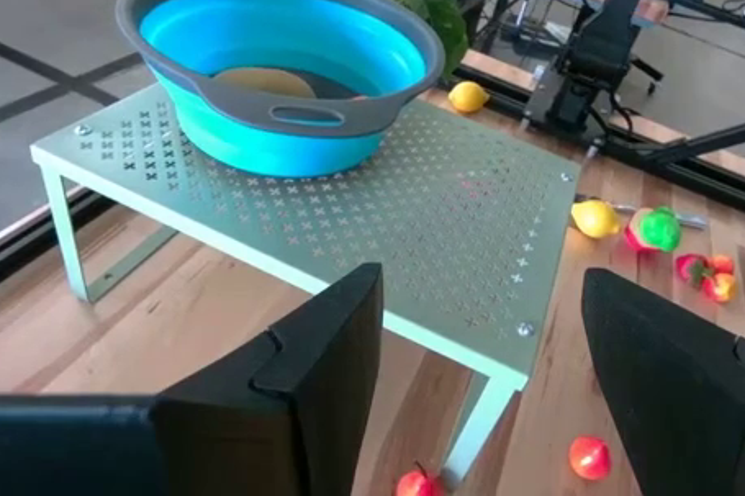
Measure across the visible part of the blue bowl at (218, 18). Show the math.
True size ≈ 16.5 cm
Edge pixels: (151, 69), (441, 69)
Size in pixels = 441 − 151 = 290 px
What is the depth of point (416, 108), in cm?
45.2
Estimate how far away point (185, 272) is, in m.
0.455
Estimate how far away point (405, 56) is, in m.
0.387
